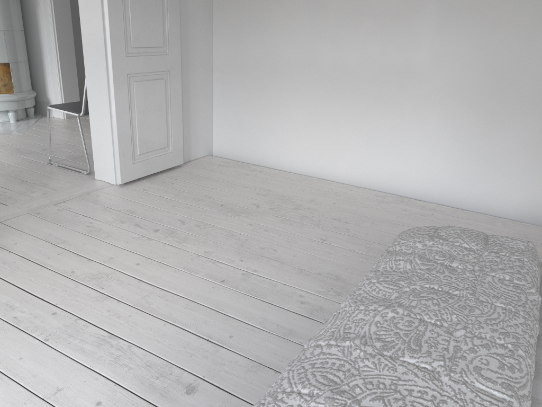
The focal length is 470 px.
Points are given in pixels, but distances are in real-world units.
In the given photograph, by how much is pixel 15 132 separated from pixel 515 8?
4490 mm

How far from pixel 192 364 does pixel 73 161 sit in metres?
2.76

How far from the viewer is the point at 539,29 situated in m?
2.75

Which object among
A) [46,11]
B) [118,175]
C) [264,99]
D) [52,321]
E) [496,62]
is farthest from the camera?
[46,11]

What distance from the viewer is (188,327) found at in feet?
6.07

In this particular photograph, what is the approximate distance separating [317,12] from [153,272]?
2.25m

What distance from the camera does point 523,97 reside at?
9.49ft

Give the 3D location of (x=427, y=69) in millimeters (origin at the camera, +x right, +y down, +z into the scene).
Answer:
(1047, -884, 3131)

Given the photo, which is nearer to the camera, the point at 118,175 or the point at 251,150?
the point at 118,175

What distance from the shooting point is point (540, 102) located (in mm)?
2852

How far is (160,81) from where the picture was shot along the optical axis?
3.44 metres

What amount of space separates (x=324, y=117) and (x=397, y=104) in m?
0.57

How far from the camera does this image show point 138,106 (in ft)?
10.9

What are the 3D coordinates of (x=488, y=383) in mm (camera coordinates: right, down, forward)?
(348, 290, 752)

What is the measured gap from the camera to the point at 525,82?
2.86 meters

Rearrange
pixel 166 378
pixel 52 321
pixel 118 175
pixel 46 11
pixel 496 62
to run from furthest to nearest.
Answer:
pixel 46 11 → pixel 118 175 → pixel 496 62 → pixel 52 321 → pixel 166 378

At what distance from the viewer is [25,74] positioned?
5128mm

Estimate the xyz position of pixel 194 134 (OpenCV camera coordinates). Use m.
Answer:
(-0.65, -0.58, 4.00)

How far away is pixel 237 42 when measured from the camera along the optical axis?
12.5ft

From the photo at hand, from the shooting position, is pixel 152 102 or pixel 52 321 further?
pixel 152 102

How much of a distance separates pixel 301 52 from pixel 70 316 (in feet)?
8.31

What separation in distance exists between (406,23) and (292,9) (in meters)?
0.87

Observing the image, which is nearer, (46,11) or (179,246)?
(179,246)
